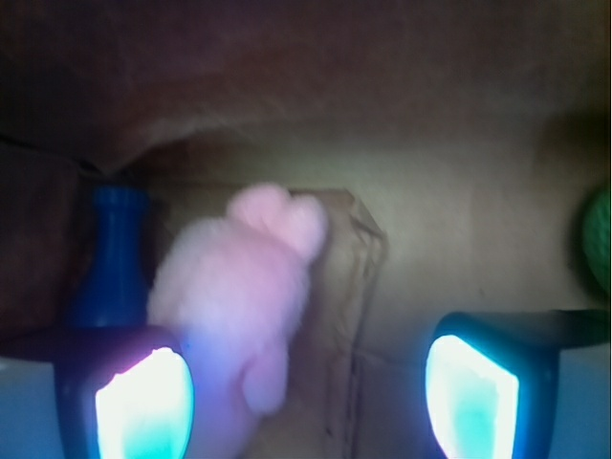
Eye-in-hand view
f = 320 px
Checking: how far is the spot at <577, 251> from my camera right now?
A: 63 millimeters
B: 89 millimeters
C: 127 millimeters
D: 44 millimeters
B
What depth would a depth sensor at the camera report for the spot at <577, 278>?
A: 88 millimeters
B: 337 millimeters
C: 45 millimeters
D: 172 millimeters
A
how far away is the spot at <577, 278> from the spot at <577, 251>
8 millimeters
